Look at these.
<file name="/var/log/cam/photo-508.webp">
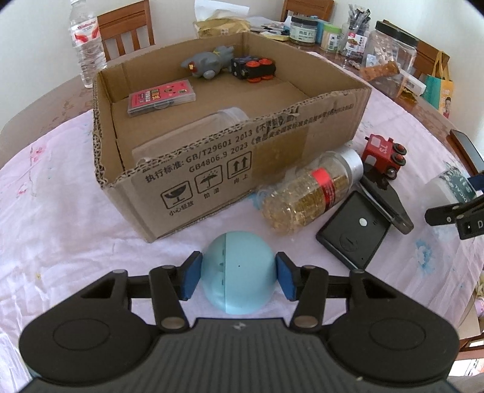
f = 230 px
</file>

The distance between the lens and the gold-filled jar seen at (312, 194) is 0.151 metres.
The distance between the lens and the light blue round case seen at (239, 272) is 0.129 metres.
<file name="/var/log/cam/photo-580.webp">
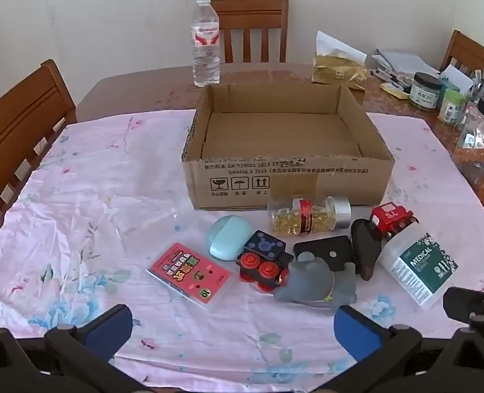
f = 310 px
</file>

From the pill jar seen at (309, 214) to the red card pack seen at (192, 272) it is 0.139 metres.
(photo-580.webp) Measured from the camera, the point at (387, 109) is 0.614 metres away.
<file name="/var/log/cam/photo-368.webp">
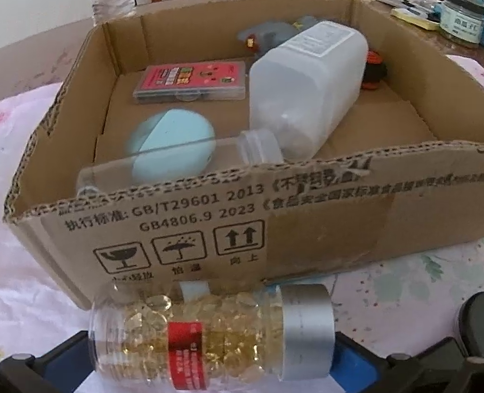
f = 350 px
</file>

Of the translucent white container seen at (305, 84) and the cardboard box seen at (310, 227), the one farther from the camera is the translucent white container.
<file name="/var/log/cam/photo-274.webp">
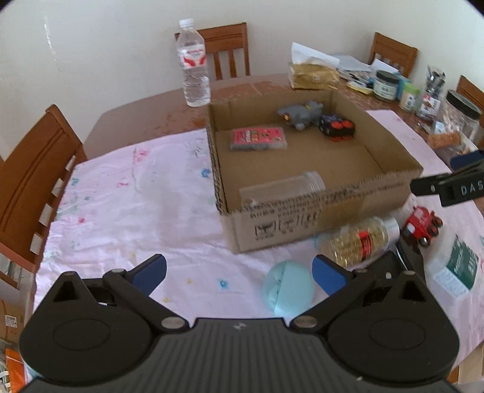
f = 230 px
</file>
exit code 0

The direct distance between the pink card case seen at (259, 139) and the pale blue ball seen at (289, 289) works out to 0.232 metres.
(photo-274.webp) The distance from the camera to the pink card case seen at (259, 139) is 0.342 metres.
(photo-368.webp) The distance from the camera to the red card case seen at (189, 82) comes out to 0.268 metres.
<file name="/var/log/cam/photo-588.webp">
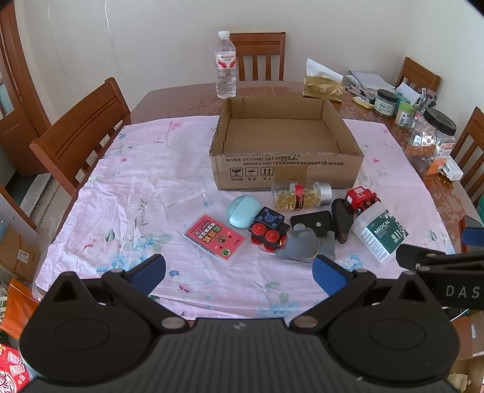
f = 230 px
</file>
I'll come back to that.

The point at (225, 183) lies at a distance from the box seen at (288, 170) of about 0.104 metres.
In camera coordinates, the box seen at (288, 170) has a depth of 0.348 metres.
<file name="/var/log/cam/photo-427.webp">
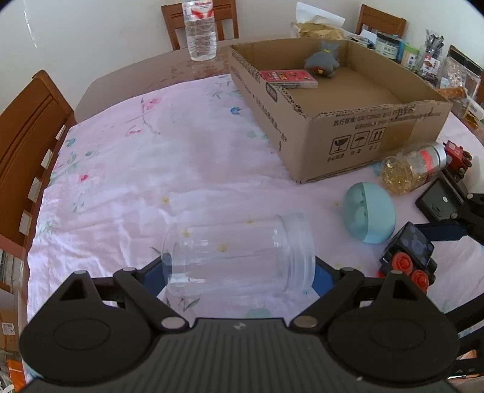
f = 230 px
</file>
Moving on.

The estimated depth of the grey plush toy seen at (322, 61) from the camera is 0.290 metres.
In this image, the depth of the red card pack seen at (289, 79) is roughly 0.288 metres.
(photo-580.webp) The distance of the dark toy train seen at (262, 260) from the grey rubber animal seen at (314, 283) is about 0.061 metres.
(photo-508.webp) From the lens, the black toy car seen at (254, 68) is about 0.269 metres away.
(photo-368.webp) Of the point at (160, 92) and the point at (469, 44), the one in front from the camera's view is the point at (160, 92).
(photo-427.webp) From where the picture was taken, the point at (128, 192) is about 0.211 metres away.
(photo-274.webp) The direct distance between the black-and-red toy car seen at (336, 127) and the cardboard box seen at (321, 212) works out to 0.188 metres.
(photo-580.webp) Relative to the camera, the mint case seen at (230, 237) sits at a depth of 0.329 metres.
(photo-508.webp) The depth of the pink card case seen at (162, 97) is 0.248 metres.
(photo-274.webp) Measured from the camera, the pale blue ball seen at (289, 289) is 0.196 metres away.
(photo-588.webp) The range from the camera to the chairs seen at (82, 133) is 0.508 metres.
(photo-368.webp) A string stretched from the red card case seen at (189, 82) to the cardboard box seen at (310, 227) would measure 0.176 metres.
